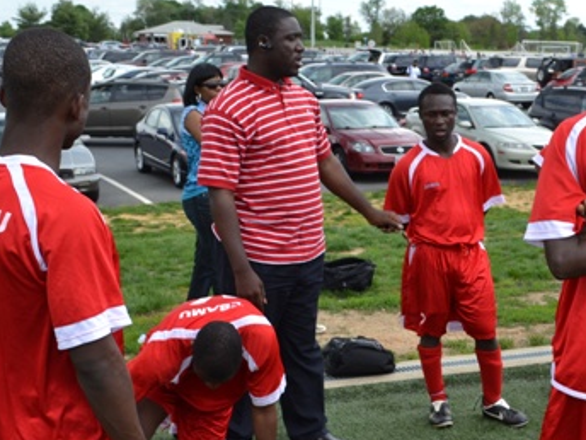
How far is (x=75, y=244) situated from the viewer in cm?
232

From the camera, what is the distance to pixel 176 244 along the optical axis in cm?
1147

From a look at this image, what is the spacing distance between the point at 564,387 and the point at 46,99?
168 cm

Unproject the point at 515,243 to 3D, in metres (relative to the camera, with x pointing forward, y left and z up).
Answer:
(11.16, -2.57, -0.26)

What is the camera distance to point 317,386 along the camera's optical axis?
531cm

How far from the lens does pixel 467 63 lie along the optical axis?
45.1m

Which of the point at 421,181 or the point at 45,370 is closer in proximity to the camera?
the point at 45,370

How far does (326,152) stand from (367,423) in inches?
63.3

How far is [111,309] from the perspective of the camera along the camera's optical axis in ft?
7.77

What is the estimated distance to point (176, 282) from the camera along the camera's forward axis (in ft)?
30.9

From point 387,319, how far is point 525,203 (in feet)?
24.7

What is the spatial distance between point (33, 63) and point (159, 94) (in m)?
23.9

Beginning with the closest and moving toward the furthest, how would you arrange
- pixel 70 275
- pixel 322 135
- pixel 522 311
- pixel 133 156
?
pixel 70 275
pixel 322 135
pixel 522 311
pixel 133 156

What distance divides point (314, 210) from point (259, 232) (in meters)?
0.32

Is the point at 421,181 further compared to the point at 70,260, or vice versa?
the point at 421,181

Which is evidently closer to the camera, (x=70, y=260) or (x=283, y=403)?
(x=70, y=260)

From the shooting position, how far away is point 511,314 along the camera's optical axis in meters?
7.83

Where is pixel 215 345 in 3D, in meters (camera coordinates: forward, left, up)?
(4.28, 0.33, -0.54)

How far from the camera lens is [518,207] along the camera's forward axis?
1443cm

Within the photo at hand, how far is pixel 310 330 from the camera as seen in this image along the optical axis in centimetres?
526

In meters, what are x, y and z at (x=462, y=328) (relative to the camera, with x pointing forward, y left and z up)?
(5.76, -1.01, -0.64)

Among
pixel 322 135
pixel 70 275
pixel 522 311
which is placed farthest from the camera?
pixel 522 311

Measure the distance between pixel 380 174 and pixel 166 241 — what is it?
7.03 meters
